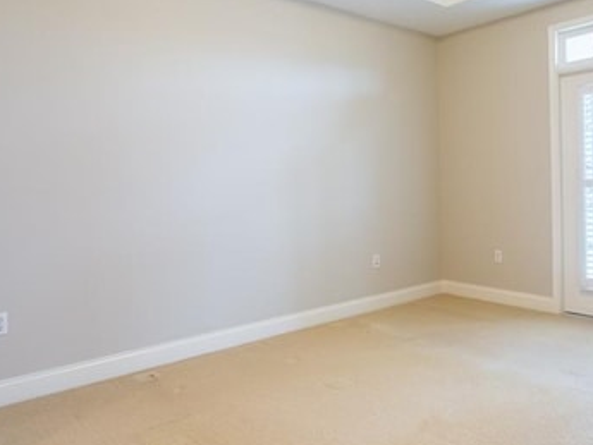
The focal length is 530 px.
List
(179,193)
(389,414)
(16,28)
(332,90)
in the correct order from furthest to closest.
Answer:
1. (332,90)
2. (179,193)
3. (16,28)
4. (389,414)

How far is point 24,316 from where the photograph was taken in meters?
3.18

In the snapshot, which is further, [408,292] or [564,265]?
[408,292]

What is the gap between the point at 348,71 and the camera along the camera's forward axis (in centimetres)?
439

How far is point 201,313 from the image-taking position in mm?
3748

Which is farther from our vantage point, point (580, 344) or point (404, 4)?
point (404, 4)

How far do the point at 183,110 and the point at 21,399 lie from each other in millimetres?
1838

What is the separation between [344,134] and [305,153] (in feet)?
1.47

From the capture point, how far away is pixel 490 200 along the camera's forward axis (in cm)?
461

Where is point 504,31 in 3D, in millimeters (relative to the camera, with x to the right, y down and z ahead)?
(1828, -1685, 4338)

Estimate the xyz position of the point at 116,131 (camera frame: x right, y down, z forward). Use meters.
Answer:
(-1.04, -0.55, 3.37)

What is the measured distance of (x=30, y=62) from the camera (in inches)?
122

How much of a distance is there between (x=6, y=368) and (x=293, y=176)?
2.08m

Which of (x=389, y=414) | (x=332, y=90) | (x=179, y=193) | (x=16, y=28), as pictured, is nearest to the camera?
(x=389, y=414)

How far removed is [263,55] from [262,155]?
2.40 ft

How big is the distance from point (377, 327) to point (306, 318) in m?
0.55

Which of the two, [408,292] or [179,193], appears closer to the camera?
[179,193]

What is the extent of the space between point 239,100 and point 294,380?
6.34 feet

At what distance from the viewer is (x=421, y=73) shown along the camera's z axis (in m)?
4.90

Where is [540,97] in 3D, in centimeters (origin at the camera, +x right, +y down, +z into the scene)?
(204, -105, 409)

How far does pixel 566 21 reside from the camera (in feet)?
12.5

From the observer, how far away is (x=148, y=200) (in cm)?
351

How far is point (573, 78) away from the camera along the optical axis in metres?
3.86
